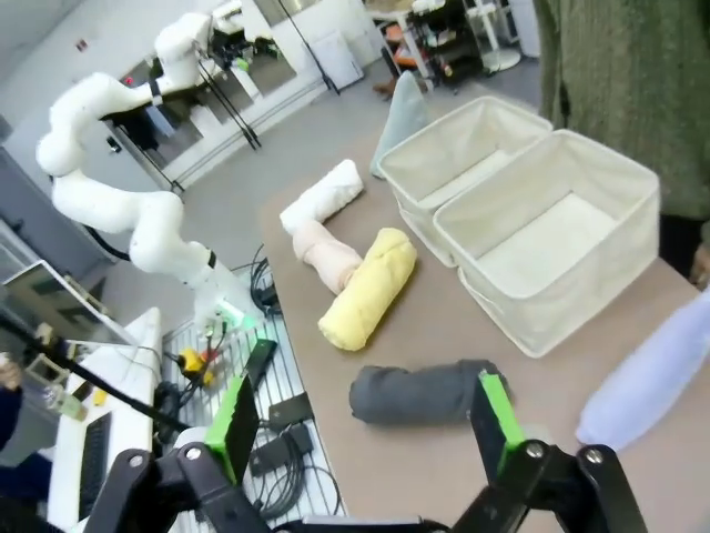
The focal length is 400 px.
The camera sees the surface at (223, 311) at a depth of 1045 mm.
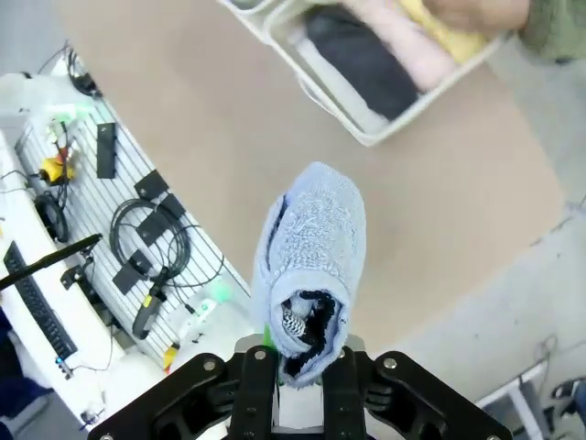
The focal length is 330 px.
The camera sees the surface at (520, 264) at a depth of 1374 mm.
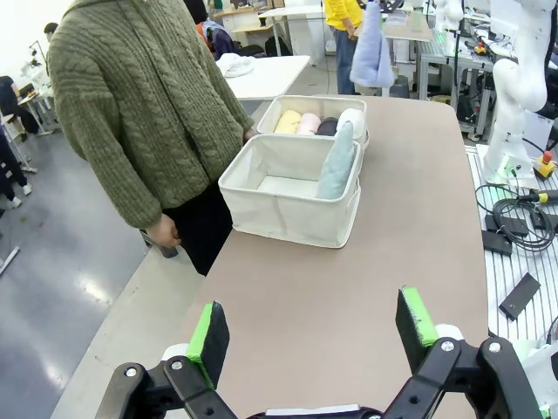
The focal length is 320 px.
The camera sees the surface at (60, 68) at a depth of 450 mm.
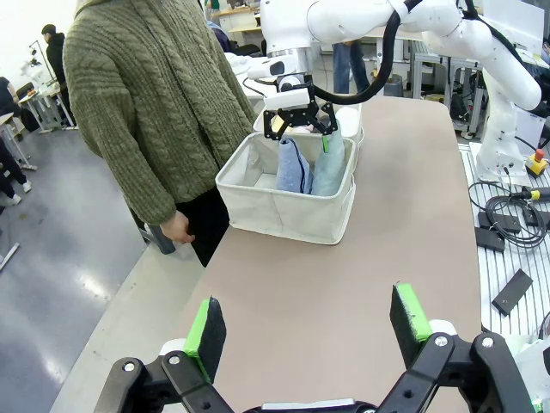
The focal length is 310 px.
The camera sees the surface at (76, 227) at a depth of 2273 mm.
